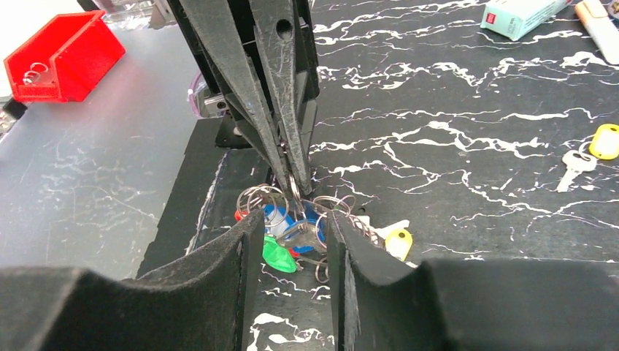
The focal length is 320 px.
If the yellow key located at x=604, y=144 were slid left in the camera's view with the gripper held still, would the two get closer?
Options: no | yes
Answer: yes
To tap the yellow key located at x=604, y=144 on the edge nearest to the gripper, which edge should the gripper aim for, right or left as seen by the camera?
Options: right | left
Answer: left
